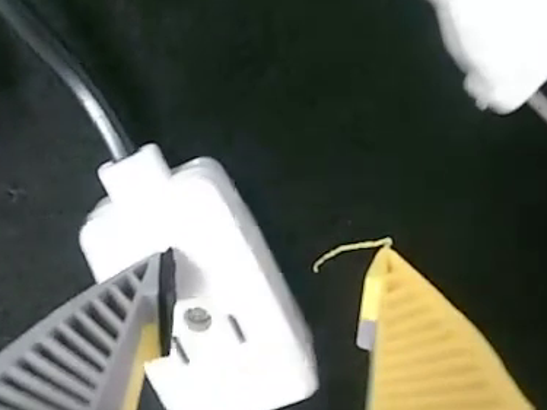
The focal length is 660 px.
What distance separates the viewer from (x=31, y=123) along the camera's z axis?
0.362 ft

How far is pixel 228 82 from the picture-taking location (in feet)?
0.370

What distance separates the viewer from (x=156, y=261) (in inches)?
4.68

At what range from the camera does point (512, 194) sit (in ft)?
0.416

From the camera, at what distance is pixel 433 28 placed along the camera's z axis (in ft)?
0.365

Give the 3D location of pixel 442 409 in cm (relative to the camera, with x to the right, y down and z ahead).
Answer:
(2.3, 2.7, 9.5)

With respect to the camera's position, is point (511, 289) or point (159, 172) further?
point (511, 289)

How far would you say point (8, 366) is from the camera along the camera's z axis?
94mm

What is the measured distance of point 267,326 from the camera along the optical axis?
0.425 feet

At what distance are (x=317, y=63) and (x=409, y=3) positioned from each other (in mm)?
17

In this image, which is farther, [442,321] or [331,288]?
[331,288]

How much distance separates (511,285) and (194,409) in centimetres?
6.7

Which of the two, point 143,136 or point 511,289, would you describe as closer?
point 143,136

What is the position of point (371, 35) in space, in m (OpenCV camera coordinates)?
(0.016, -0.028, 0.111)

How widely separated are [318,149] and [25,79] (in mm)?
52

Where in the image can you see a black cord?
(73, 85)

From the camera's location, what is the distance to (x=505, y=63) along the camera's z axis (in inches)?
4.21

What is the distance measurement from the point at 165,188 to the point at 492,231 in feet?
0.202
